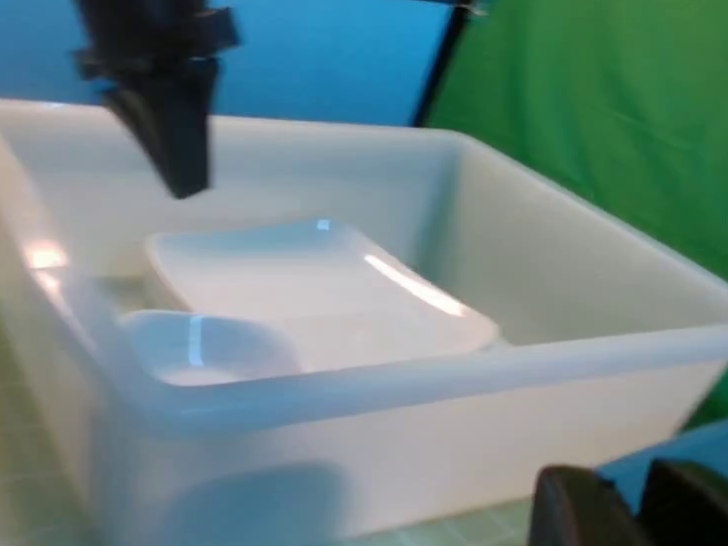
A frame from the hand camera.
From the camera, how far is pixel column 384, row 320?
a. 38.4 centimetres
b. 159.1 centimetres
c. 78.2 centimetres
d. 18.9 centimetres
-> c
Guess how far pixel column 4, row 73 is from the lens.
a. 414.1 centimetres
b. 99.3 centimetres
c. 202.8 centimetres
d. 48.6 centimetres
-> b
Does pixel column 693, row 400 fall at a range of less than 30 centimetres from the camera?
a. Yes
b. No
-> b
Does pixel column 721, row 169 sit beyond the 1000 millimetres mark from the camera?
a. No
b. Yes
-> a
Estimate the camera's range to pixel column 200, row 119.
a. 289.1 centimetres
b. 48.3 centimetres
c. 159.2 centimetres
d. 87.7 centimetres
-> b
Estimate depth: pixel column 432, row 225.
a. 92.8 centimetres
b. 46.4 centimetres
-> a
